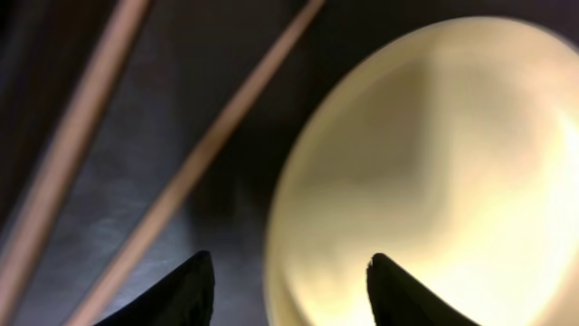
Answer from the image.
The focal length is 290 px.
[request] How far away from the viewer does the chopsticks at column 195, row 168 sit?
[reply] About 11.4 centimeters
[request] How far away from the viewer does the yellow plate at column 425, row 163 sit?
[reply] About 13.4 centimeters
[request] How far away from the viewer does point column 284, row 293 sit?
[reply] About 12.7 centimeters
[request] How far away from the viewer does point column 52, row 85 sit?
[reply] About 10.0 centimeters
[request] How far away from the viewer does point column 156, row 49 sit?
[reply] About 10.7 centimeters
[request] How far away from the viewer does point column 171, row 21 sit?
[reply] About 10.6 centimeters
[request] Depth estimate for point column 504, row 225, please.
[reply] About 14.9 centimeters
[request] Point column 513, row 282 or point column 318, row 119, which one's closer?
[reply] Point column 318, row 119
